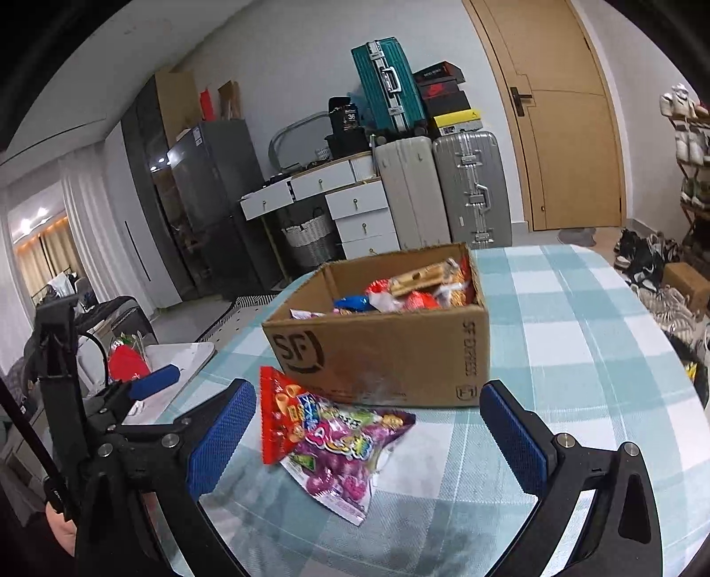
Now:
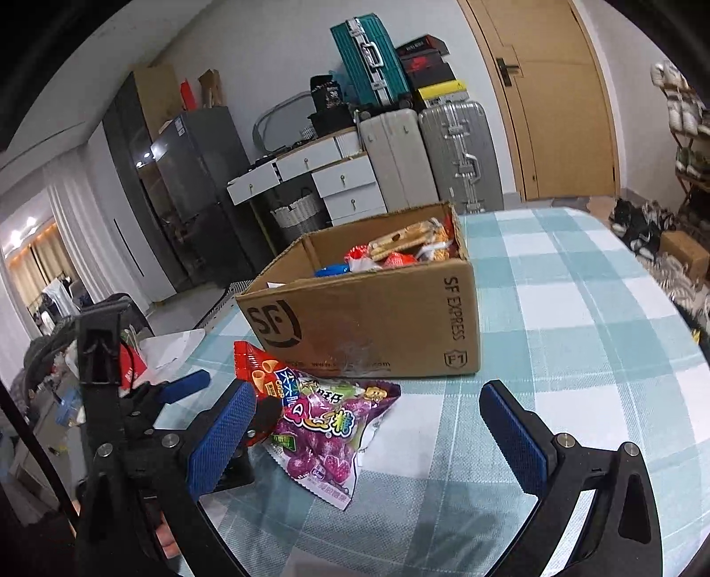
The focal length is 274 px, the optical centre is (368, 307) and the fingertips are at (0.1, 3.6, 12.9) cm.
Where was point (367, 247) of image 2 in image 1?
[387, 283]
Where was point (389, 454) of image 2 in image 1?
[402, 476]
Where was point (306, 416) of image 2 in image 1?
[327, 439]
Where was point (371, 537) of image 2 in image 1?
[383, 550]
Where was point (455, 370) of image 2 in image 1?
[464, 402]
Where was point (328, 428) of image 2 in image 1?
[348, 451]
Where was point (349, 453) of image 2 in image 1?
[365, 474]
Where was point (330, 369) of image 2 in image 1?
[347, 395]
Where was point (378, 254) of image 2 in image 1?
[398, 290]
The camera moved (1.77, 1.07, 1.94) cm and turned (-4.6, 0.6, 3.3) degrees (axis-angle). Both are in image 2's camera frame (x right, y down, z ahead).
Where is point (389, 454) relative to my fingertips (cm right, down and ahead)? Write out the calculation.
In image 1: (402, 476)
Lens distortion: too large to triangulate
Depth by eye ≈ 19.0 cm
Right of the camera ≈ 1.7 cm
Down from the camera ≈ 11.4 cm
From the fingertips = (right, down, depth) − fingertips = (1.7, 11.4, 19.0) − (0.1, 3.6, 12.9) = (1.6, 7.8, 6.1) cm
Between the fingers? no
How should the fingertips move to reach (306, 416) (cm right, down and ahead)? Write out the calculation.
In image 1: (327, 439)
Lens distortion: too large to triangulate
Depth by eye ≈ 19.7 cm
Right of the camera ≈ -4.8 cm
Down from the camera ≈ 8.5 cm
From the fingertips = (right, down, depth) − fingertips = (-4.8, 8.5, 19.7) − (0.1, 3.6, 12.9) = (-4.9, 4.9, 6.8) cm
Between the fingers? no
